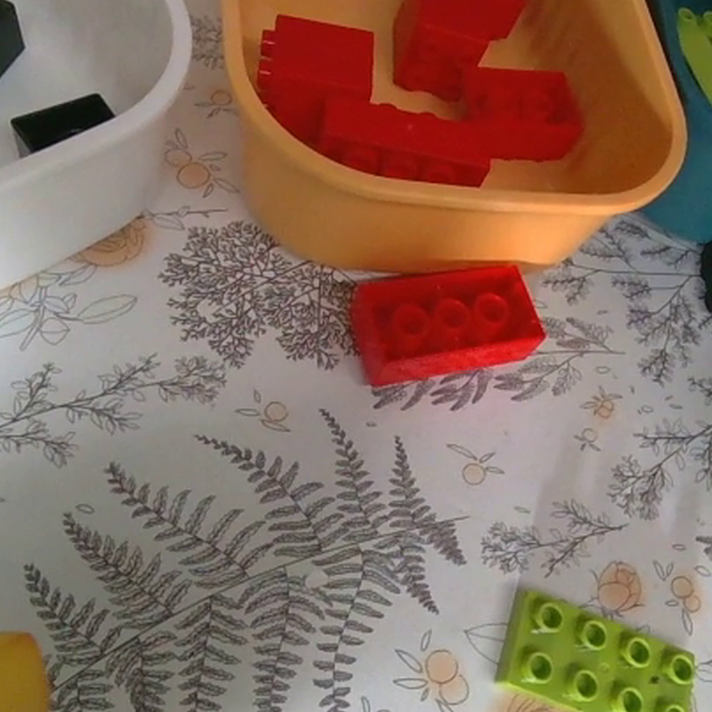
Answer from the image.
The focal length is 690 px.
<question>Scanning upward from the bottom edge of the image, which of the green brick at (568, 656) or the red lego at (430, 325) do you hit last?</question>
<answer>the red lego</answer>
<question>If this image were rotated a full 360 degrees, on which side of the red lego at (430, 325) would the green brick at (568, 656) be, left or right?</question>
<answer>right</answer>
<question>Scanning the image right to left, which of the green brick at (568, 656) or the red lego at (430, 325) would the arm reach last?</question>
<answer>the red lego</answer>
